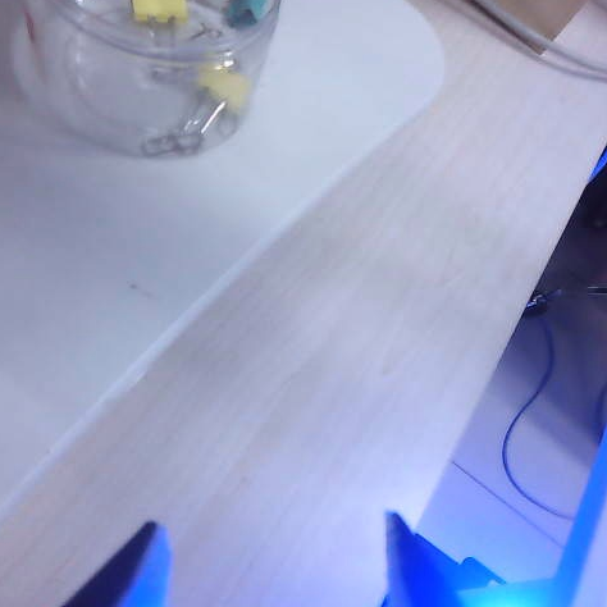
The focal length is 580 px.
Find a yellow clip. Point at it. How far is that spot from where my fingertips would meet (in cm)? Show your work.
Where the fingertips would meet: at (275, 534), depth ~ 9.5 cm
Yellow clip: at (226, 85), depth ~ 29.2 cm
Ahead = object depth - fingertip depth = 29.2 - 9.5 = 19.7 cm
Right of the fingertips ~ -4.4 cm
Down from the fingertips ~ -14.6 cm
Distance = sqrt(ahead**2 + right**2 + down**2) = sqrt(19.7**2 + (-4.4)**2 + (-14.6)**2) = 24.9 cm
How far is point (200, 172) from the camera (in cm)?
26.8
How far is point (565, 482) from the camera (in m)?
1.181
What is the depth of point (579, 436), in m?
1.237
